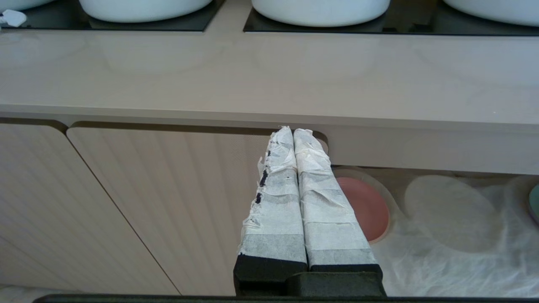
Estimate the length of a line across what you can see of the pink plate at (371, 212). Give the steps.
True size ~ 17.6 cm
Opposite edges: (354, 179), (383, 236)
Apparent size = sqrt((383 - 354)**2 + (236 - 179)**2) = 64 px
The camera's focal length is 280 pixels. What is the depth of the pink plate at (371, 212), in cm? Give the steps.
Distance from the camera = focal length * true size / apparent size = 280 * 17.6 / 64 = 77.0 cm
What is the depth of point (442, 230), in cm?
71.2
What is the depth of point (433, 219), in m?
0.731
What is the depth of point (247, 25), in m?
0.584
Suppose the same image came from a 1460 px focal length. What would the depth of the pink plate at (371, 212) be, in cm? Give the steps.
Distance from the camera = focal length * true size / apparent size = 1460 * 17.6 / 64 = 401.5 cm
